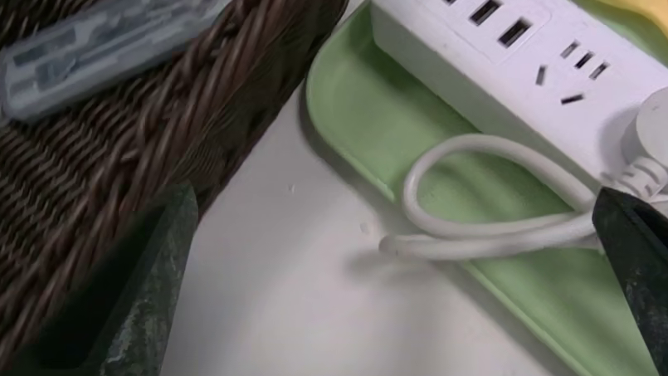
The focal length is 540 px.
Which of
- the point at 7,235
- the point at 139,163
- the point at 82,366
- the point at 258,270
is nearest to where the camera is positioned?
the point at 82,366

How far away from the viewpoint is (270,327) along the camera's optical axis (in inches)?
8.83

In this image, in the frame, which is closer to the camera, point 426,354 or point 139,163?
point 139,163

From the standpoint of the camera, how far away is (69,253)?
145mm

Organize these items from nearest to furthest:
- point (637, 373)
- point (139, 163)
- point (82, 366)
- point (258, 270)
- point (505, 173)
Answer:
point (82, 366)
point (139, 163)
point (637, 373)
point (505, 173)
point (258, 270)

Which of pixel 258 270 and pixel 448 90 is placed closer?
pixel 448 90

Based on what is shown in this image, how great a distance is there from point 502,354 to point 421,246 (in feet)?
0.193

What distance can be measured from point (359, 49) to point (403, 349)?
13.0 cm

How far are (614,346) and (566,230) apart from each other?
0.064 metres

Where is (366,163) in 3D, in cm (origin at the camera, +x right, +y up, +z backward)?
(1.4, 1.0, -22.4)

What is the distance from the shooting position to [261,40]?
148 millimetres

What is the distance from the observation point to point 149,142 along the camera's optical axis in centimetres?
14.5

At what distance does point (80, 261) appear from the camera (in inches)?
5.70

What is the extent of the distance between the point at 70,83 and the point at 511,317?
8.53 inches

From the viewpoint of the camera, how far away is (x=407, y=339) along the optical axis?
0.207 metres

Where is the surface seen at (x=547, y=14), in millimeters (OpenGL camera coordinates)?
(77, 62, -192)

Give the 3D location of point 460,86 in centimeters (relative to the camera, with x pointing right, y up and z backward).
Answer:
(4.7, 3.7, -20.0)

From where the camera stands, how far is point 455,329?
0.669ft

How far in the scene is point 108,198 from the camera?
0.144m

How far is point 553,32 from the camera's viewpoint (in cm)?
18.9

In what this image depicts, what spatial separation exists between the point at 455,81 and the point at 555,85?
3.5 centimetres

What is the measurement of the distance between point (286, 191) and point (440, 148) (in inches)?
2.95

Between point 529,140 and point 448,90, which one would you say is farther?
point 448,90
